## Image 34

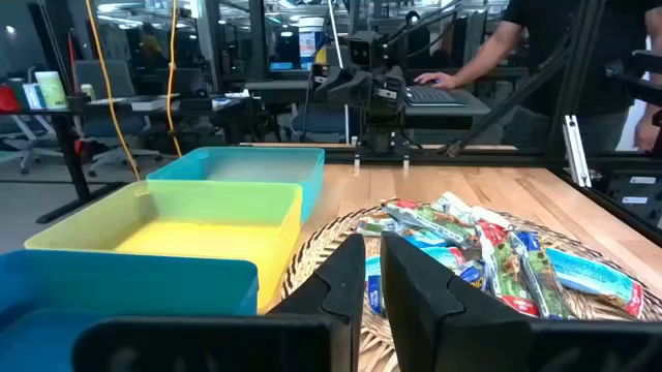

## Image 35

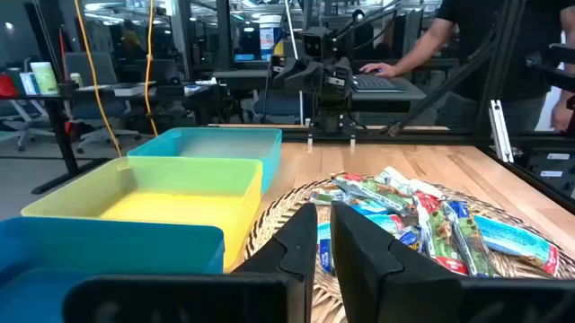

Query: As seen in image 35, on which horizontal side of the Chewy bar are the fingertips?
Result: left
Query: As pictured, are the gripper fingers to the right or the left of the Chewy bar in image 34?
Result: left
